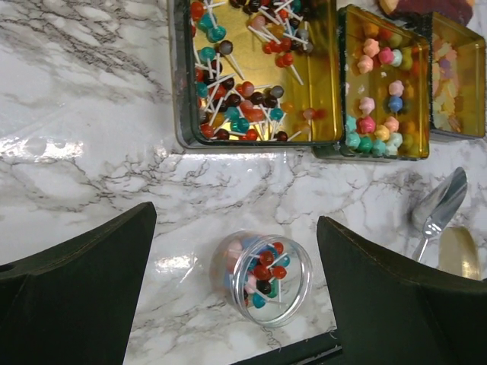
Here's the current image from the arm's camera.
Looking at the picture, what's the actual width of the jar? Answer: 0.100 m
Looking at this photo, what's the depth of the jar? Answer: 0.284 m
